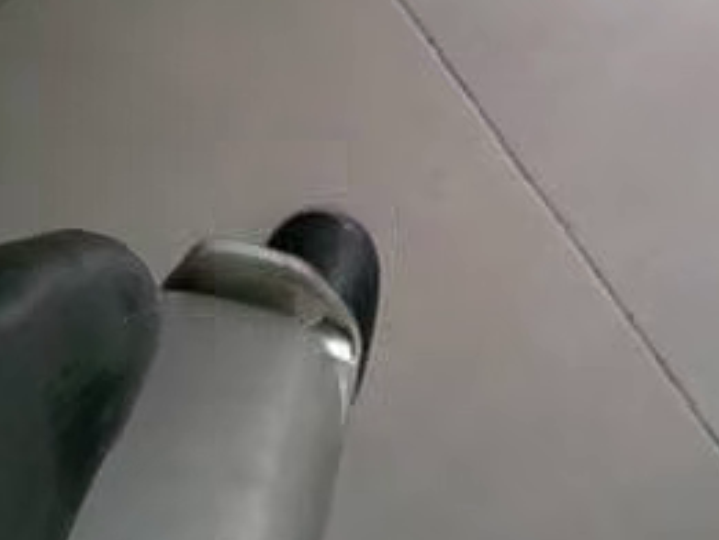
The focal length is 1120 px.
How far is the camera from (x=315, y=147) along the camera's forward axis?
0.64 meters

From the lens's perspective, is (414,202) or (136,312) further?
(414,202)

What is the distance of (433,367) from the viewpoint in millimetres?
649

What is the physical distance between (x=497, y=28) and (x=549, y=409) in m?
0.22

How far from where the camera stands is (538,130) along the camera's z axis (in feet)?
2.08

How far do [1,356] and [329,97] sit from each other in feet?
1.88

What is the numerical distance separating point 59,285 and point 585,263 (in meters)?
0.57

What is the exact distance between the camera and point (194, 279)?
317 mm

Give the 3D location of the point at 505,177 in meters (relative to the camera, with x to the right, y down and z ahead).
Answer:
(0.085, -0.053, 0.637)

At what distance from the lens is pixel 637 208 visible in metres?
0.64

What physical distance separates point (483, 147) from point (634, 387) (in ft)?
0.54

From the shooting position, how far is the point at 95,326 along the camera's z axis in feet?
0.30

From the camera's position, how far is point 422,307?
2.119ft

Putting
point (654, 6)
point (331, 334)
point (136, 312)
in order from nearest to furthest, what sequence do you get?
point (136, 312), point (331, 334), point (654, 6)

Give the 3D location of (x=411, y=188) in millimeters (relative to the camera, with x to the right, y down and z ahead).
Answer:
(31, -47, 640)

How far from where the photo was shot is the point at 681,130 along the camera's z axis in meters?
0.63

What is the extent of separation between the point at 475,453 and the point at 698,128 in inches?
8.92

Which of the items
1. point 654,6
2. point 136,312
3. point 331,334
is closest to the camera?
point 136,312

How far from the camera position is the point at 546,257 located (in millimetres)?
640

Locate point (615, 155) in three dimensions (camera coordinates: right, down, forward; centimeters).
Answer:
(14.8, -6.6, 63.3)

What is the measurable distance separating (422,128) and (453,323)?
0.11 metres

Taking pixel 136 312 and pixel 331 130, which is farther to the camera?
pixel 331 130
